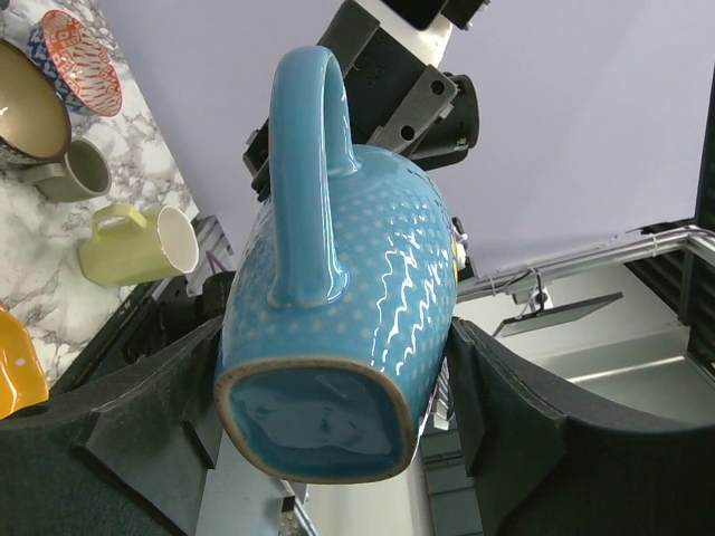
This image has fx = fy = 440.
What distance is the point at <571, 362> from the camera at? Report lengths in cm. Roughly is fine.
293 centimeters
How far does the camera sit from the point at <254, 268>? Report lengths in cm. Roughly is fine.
12 centimeters
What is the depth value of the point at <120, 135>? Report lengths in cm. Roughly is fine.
64 centimeters
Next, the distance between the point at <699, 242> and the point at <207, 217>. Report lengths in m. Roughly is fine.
0.96 meters
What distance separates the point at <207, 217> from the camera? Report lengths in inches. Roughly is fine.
34 inches
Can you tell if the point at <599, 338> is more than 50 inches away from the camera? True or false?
true
